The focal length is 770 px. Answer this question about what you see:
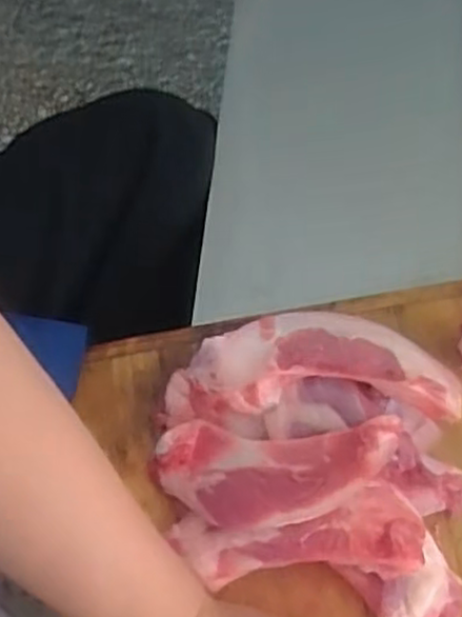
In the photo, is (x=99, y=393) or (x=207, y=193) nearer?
(x=99, y=393)

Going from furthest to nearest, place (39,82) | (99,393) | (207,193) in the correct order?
(39,82) → (207,193) → (99,393)

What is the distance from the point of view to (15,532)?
337mm

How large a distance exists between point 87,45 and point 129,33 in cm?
6.8

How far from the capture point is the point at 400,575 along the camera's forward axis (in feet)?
1.380

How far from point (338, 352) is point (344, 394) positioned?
0.090 feet

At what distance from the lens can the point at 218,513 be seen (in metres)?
0.439

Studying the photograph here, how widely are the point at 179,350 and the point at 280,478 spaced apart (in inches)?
4.60

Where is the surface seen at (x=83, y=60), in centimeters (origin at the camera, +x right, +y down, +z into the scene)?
(-22.4, -37.9, 125.6)

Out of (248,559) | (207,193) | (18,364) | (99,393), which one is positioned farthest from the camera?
(207,193)

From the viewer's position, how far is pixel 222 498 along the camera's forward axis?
1.441 feet

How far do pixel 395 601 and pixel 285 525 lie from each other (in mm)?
75

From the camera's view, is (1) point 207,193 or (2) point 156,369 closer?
(2) point 156,369

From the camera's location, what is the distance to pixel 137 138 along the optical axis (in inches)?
23.48

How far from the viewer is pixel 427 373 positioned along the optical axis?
0.455 metres

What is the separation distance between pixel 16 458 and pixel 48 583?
0.065m

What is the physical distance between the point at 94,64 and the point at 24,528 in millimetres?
1036

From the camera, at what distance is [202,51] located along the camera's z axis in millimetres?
1239

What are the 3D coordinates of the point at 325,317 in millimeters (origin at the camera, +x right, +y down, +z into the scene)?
(61, 6, 494)

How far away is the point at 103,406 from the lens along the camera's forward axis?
495mm

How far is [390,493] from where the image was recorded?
0.431m

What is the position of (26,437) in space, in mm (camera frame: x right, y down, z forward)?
(-88, 56, 340)

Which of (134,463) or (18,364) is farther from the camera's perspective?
(134,463)
